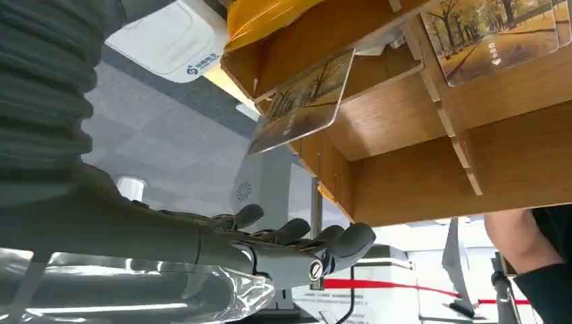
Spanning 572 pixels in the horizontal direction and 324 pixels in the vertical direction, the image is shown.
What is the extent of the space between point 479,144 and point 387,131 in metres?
0.062

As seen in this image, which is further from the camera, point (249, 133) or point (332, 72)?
point (249, 133)

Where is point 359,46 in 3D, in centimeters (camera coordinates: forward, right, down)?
(14.4, 3.6, -5.8)

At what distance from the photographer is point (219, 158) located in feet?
6.982

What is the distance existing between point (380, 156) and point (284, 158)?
3.717 ft

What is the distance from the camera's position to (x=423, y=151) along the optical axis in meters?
0.223

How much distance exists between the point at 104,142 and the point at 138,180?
0.691 m

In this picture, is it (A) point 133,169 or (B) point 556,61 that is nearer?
(B) point 556,61

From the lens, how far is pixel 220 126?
173.6cm

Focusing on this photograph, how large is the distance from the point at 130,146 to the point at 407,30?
7.325 ft

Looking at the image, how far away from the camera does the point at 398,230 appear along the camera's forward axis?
377.0 centimetres

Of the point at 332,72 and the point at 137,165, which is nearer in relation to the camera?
the point at 332,72

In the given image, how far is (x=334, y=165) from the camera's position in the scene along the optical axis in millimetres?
244

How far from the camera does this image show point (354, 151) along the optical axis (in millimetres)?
254

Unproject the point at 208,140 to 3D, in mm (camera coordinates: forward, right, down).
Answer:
(1902, -507, -150)

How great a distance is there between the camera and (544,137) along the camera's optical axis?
0.176 meters

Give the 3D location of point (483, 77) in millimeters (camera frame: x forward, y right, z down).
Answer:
(178, 121, -53)

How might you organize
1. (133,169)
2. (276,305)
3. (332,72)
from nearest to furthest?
1. (332,72)
2. (276,305)
3. (133,169)

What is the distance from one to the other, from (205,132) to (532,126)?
176.5cm

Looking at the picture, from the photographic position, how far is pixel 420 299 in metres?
4.840

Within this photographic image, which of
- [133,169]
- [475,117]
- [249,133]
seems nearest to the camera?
[475,117]

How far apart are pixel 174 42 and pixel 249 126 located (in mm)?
1518

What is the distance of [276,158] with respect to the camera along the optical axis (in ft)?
4.373
